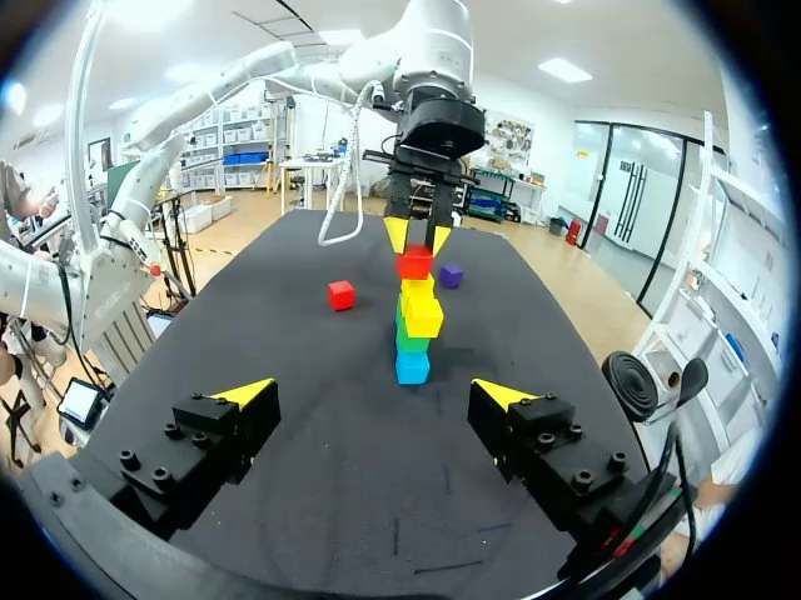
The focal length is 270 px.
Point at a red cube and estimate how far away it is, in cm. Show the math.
Pixel: (416, 263)
Endpoints: (397, 261), (432, 261)
Apparent span = 432 - 397 = 35 px
Real span ~ 3.7 cm
Distance from the camera = focal length * real span / apparent span = 270 * 3.7 / 35 = 28.5 cm
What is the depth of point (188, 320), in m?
0.313
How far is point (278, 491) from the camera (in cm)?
16.1
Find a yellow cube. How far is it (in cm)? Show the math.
Pixel: (423, 318)
Endpoints: (424, 296), (424, 336)
Apparent span = 336 - 296 = 40 px
Real span ~ 4.1 cm
Distance from the camera = focal length * real span / apparent span = 270 * 4.1 / 40 = 27.7 cm
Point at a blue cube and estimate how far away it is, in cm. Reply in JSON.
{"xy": [413, 365], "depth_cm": 27.3}
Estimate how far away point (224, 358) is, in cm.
27.3
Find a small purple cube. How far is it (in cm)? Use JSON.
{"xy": [452, 275], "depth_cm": 46.0}
